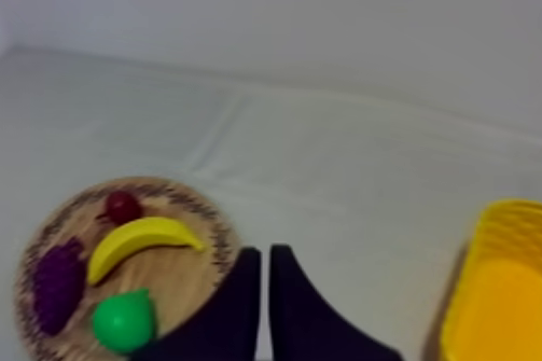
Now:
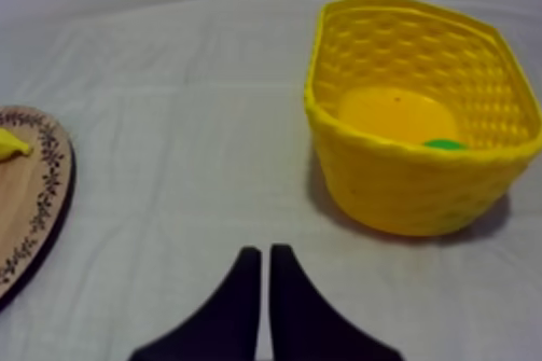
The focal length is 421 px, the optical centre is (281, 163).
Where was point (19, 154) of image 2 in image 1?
[191, 247]
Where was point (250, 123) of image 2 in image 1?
[396, 272]
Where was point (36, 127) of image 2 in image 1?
[207, 222]
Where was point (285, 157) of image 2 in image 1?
[414, 315]
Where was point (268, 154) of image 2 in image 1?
[402, 309]
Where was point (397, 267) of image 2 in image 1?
out of view
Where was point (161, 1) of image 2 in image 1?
[336, 83]
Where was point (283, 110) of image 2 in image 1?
[425, 264]
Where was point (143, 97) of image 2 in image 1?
[310, 214]
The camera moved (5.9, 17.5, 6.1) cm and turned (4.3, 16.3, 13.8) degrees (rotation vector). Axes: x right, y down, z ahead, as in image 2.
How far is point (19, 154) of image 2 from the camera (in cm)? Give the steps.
Match in image 1: (191, 247)
Lens distortion: too large to triangulate
Depth by eye ≈ 35.4 cm
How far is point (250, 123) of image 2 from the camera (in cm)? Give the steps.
Match in image 1: (396, 272)
Lens distortion: too large to triangulate
Depth by eye ≈ 39.8 cm
